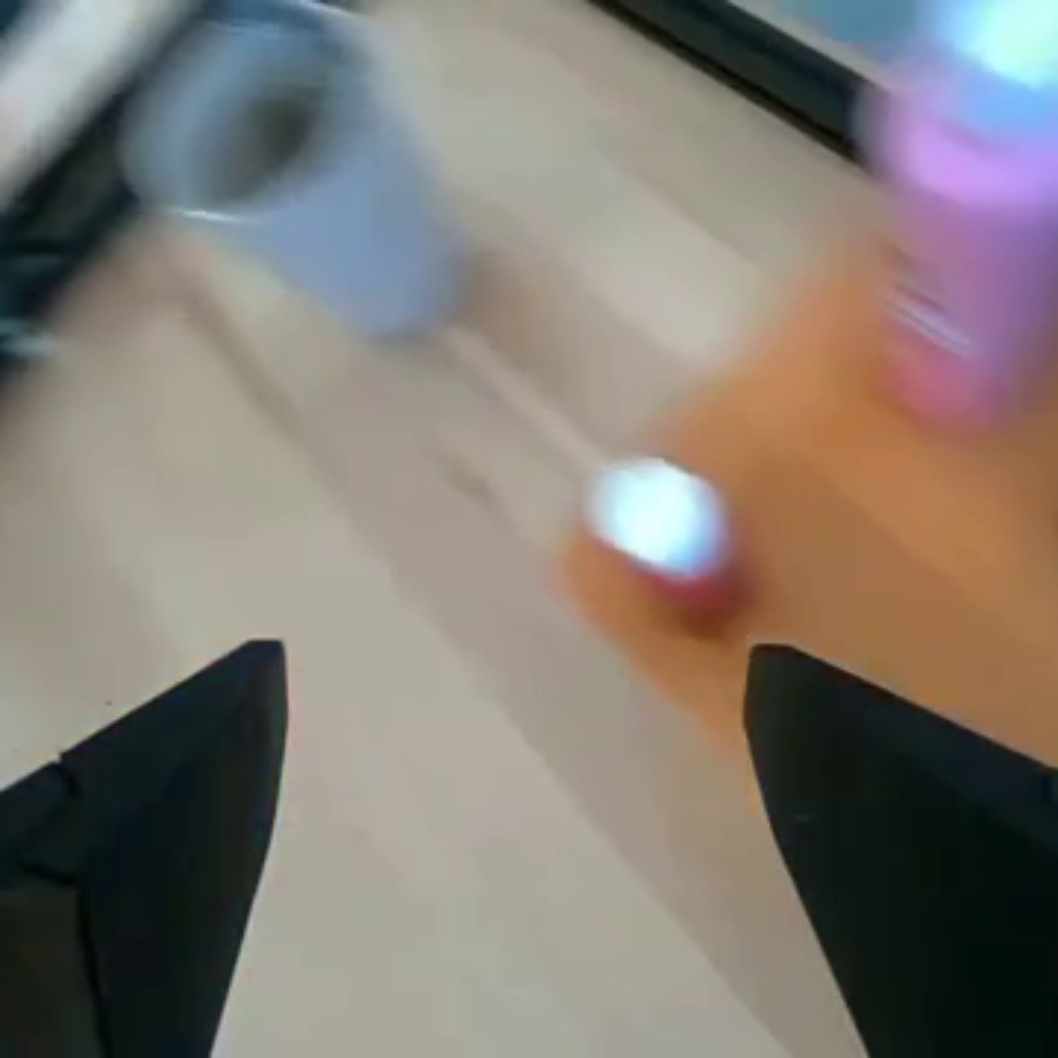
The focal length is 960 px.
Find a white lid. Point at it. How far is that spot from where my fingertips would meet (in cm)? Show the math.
Where the fingertips would meet: pixel (529, 686), depth ≈ 10.9 cm
White lid: pixel (659, 518), depth ≈ 25.0 cm
Forward = object depth − fingertip depth = 25.0 − 10.9 = 14.1 cm
Right of the fingertips ≈ 4.8 cm
Down from the fingertips ≈ -2.0 cm
Total distance = √(forward² + right² + down²) = √(14.1² + 4.8² + (-2.0)²) = 15.0 cm
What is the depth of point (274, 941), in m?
0.366
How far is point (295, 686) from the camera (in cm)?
39.4
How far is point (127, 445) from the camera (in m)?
0.467
